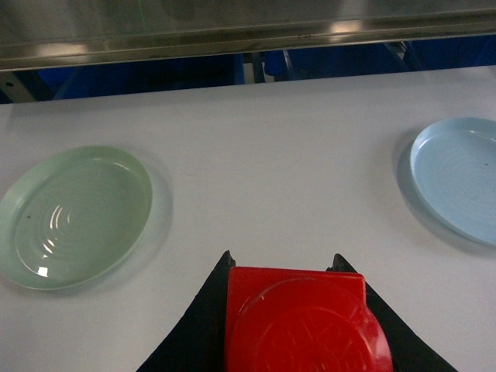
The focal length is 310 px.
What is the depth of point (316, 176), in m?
0.389
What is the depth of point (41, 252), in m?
0.340
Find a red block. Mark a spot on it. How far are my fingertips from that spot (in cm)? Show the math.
Where the fingertips would meet: at (282, 262), depth ≈ 10.1 cm
Red block: at (302, 321), depth ≈ 6.3 cm
Forward = object depth − fingertip depth = 6.3 − 10.1 = -3.8 cm
Right of the fingertips ≈ 0.1 cm
Down from the fingertips ≈ 0.3 cm
Distance = √(forward² + right² + down²) = √((-3.8)² + 0.1² + 0.3²) = 3.8 cm
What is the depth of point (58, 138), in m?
0.430
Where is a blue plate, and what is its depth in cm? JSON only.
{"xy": [457, 178], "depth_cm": 37.9}
